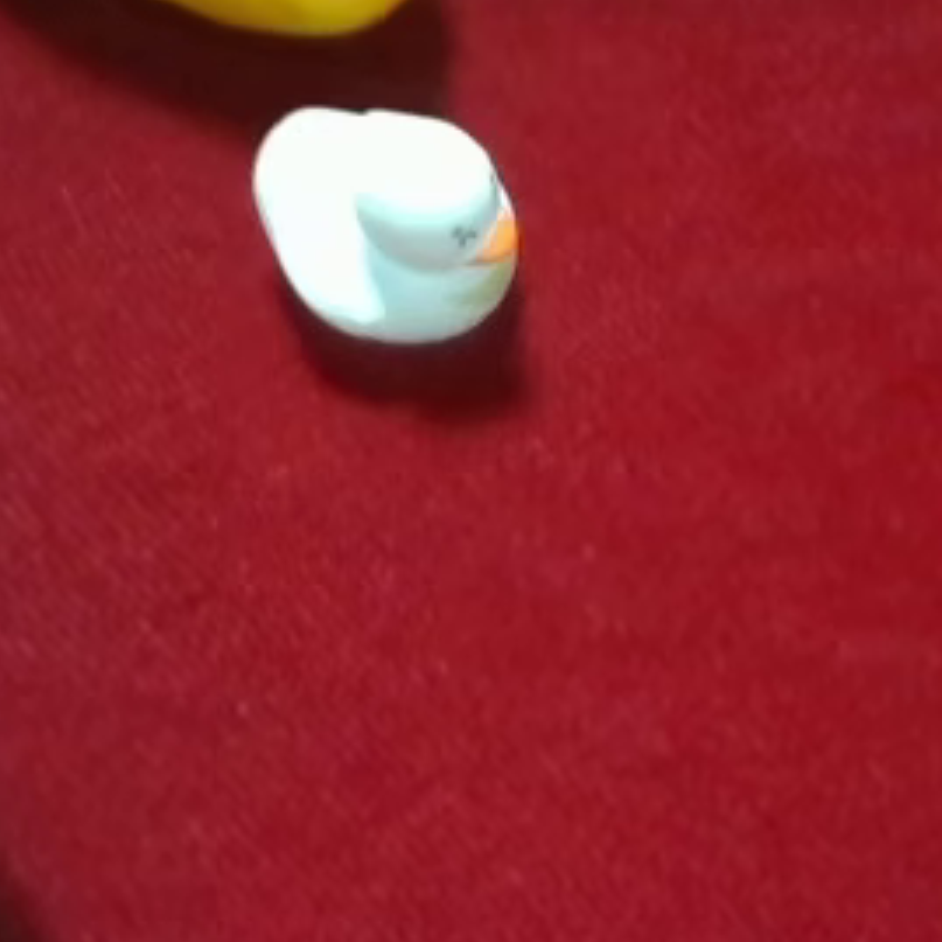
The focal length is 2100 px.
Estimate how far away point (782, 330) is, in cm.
41.8
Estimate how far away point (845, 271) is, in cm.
42.3
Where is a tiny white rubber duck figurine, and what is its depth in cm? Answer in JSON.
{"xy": [390, 218], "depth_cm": 37.8}
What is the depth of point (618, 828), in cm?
38.0
